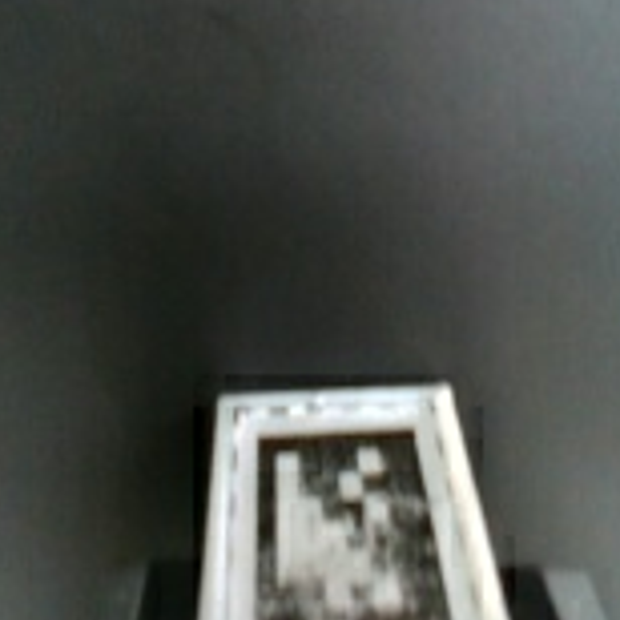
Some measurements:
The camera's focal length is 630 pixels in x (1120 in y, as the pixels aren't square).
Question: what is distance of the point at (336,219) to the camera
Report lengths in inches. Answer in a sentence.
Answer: The camera sees the point at (336,219) at a depth of 3.1 inches.

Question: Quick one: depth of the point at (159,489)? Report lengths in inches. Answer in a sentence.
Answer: The z-distance from the camera to the point at (159,489) is 3.5 inches.

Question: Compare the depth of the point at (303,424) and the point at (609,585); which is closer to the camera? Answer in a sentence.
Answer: In the comparison between the point at (303,424) and the point at (609,585), the closer to the camera is the point at (303,424).

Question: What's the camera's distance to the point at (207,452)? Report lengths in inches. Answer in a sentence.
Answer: The point at (207,452) appears at a camera distance of 3.4 inches.

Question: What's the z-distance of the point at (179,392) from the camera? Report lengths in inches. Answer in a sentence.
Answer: The estimated depth of the point at (179,392) from the camera is 3.3 inches.

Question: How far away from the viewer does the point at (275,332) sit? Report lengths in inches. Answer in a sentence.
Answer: The distance from the camera to the point at (275,332) is 3.3 inches.

